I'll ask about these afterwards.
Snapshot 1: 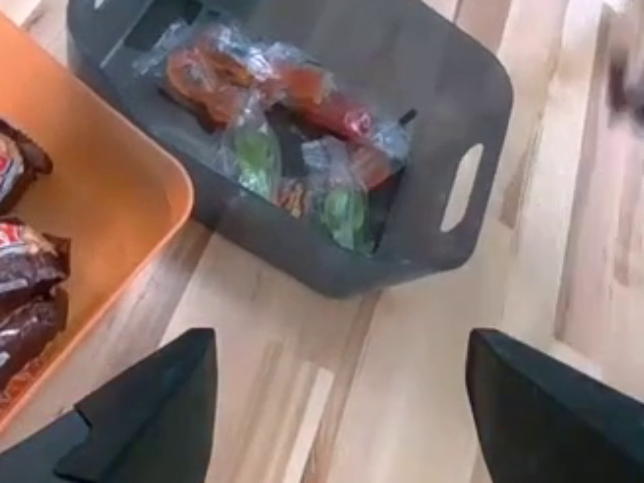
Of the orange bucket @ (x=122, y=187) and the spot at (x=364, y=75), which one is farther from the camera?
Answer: The spot at (x=364, y=75).
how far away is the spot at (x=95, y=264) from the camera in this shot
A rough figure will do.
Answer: Approximately 29 cm.
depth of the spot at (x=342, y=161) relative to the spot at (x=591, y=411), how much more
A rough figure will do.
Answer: Approximately 28 cm.
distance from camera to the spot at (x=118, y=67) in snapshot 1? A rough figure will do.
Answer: Approximately 32 cm.
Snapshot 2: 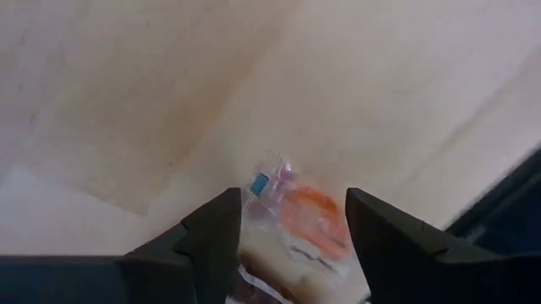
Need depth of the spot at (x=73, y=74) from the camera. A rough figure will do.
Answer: Approximately 9 cm.
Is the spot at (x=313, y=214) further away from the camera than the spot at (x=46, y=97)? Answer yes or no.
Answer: Yes.
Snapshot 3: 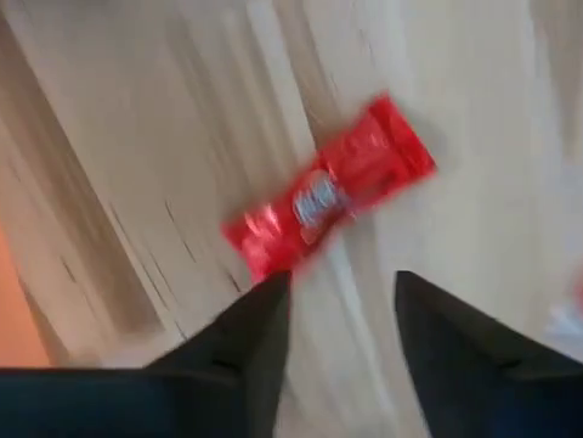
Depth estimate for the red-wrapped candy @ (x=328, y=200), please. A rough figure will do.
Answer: Approximately 16 cm.
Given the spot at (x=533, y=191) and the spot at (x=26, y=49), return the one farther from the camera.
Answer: The spot at (x=533, y=191).
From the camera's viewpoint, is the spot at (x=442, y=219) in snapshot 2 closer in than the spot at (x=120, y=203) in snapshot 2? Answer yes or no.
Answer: No.
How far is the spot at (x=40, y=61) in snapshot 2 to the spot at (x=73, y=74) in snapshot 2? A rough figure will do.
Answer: Approximately 1 cm.
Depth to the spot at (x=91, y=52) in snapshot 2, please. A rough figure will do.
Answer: Approximately 8 cm.
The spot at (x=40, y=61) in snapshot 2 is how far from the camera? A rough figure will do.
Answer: Approximately 8 cm.
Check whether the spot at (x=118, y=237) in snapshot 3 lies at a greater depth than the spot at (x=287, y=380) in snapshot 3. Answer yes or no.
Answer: No.
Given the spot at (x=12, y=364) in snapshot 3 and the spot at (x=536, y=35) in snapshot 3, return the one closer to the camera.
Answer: The spot at (x=536, y=35) in snapshot 3.
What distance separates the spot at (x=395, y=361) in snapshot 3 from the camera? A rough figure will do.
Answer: Approximately 19 cm.
